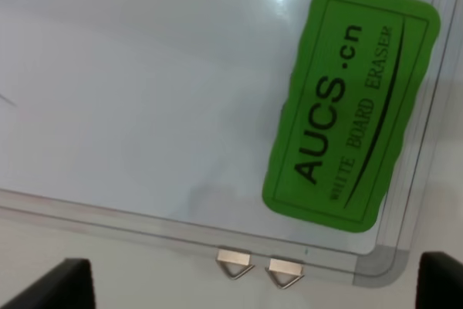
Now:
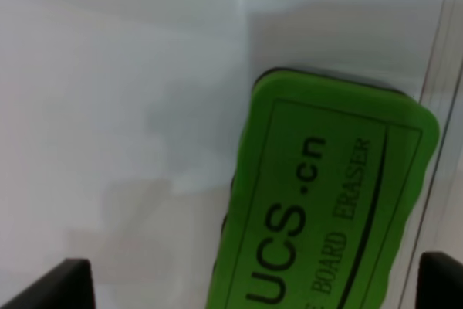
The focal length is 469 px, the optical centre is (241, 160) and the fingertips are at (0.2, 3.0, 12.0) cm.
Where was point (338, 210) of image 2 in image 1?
[368, 81]
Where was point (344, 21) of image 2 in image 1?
out of view
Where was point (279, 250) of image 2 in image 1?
[325, 113]
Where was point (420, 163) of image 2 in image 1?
[427, 46]
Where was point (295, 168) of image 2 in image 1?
[339, 49]
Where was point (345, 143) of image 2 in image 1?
[375, 30]
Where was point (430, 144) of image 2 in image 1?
[434, 31]
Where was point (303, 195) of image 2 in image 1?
[344, 69]
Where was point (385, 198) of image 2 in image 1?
[402, 71]
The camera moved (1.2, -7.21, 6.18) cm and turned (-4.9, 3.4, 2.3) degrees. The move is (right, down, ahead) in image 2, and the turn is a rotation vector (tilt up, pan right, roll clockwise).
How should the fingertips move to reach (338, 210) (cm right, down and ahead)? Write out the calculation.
In image 1: (368, 81)
Lens distortion: small
Corrected for the turn = (368, 81) rotated by (4.9, -3.4, -2.3) degrees = (337, 36)
Shift in y = 36 - 210 = -174 px
Pixels from centre = 36 - 160 = -124 px
Depth = (focal length × move down - pixels from centre × move ahead) / shift = (469 × (-7.21) - (-124) × 6.18) / (-174) = (-3381.49 - (-766.32)) / (-174) = -2615.17 / (-174) = 15.0 cm
Right of the camera = (x - centre x) × depth / focal length = (338 - 241) × 15.0 / 469 = 3.1 cm
Down from the camera = (y - centre y) × depth / focal length = (210 - 160) × 15.0 / 469 = 1.6 cm
From the fingertips = (right, down, depth) - fingertips = (3.1, 1.6, 15.0) - (0.2, 3.0, 12.0) = (2.9, -1.4, 3.0) cm
Between the fingers? no
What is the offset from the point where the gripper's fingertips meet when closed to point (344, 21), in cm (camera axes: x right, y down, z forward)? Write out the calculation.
In image 1: out of view, so can't triangulate
Estimated depth ≈ 15.5 cm
Right of the camera = (x - centre x) × depth / focal length = (344 - 241) × 15.5 / 469 = 3.4 cm
Down from the camera = (y - centre y) × depth / focal length = (21 - 160) × 15.5 / 469 = -4.6 cm
From the fingertips = (right, down, depth) - fingertips = (3.4, -4.6, 15.5) - (0.2, 3.0, 12.0) = (3.2, -7.6, 3.5) cm
Between the fingers? no
